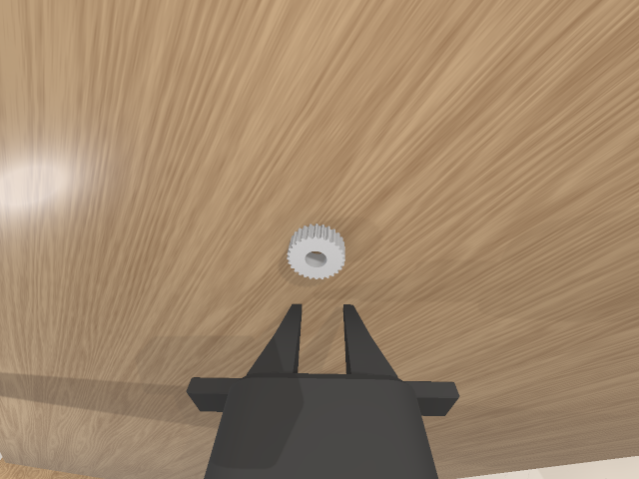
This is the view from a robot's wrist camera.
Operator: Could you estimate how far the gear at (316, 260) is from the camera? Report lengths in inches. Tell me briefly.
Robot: 4.7 inches.
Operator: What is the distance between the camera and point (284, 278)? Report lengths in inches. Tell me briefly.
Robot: 5.4 inches.
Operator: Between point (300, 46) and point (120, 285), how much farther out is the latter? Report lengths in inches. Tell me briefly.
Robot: 3.0 inches.
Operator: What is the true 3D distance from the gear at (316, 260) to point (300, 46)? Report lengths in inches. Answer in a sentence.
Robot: My estimate is 3.2 inches.
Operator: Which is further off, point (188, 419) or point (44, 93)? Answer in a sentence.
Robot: I'd go with point (188, 419).
